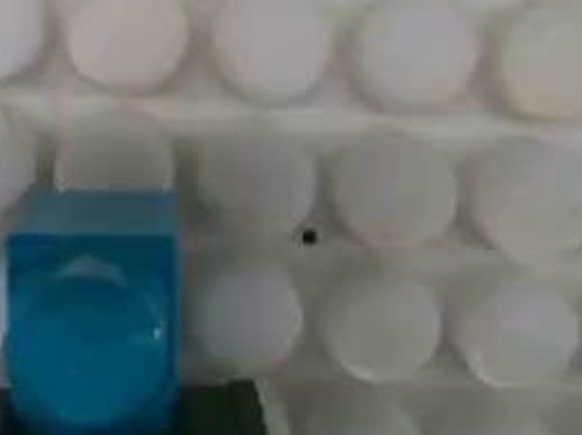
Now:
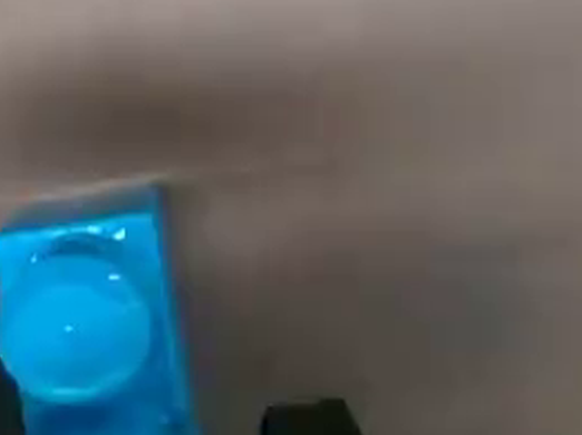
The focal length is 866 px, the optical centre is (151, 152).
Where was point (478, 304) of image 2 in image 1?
out of view
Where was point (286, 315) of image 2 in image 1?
out of view
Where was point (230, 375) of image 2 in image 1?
out of view
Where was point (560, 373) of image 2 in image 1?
out of view
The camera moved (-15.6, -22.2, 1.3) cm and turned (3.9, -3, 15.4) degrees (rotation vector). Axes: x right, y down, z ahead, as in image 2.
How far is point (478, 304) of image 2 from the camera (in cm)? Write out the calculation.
In image 1: out of view, so can't triangulate
Depth by eye ≈ 19.7 cm
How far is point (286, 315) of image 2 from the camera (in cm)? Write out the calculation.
In image 1: out of view, so can't triangulate
Depth by eye ≈ 19.9 cm
